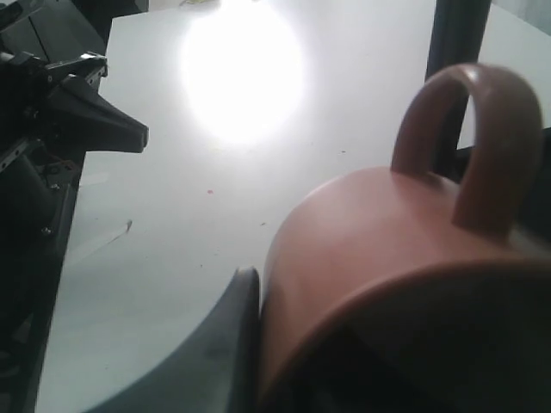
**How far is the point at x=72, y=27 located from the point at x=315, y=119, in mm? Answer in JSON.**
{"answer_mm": 1305}

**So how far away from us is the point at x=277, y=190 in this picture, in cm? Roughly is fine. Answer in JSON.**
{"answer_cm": 51}

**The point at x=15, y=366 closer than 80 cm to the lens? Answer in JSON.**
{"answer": true}

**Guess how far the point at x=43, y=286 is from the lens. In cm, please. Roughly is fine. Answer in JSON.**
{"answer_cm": 44}

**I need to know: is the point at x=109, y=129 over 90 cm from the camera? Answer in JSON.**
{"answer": false}

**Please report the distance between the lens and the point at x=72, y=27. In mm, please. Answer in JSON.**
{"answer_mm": 1543}

